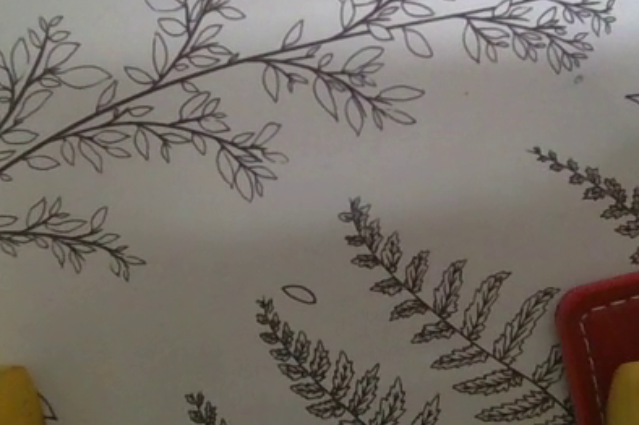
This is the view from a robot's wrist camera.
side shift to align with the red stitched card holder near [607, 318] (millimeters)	39 to the right
